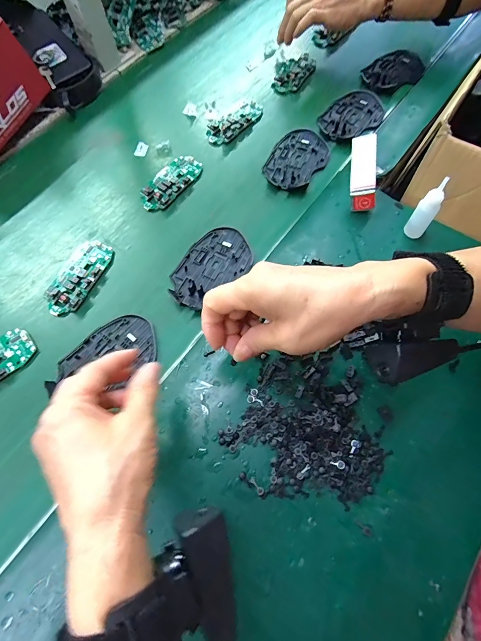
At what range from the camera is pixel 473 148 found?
0.35m

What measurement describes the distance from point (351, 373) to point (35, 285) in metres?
0.36

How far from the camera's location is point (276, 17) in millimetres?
623

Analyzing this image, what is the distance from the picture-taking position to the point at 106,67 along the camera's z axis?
0.53 metres

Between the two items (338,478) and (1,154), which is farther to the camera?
(1,154)

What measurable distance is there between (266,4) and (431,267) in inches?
27.52

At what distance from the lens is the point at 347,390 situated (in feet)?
1.03

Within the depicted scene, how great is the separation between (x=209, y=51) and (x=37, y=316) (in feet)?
1.74

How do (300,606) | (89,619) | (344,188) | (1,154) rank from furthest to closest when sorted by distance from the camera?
(1,154) > (344,188) > (300,606) > (89,619)

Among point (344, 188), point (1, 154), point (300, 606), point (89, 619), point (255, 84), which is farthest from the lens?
point (255, 84)

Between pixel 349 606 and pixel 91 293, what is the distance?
0.38 m

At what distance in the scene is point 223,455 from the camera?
296 mm

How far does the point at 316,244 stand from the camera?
1.280 feet

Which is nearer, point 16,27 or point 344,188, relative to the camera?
point 344,188

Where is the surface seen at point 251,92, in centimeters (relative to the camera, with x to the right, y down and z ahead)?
(1.7, -35.2, 51.3)

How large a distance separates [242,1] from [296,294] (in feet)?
2.34

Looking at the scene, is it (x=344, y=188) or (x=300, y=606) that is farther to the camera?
(x=344, y=188)

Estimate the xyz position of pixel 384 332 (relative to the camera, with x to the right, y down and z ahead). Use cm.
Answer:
(11.3, 1.0, 26.2)

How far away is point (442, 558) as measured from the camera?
0.27 metres

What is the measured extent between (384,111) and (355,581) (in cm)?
57.2

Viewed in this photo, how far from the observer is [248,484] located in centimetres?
28.7

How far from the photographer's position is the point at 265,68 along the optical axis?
1.777 feet

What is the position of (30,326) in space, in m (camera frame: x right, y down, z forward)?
(-0.225, 0.006, 0.356)
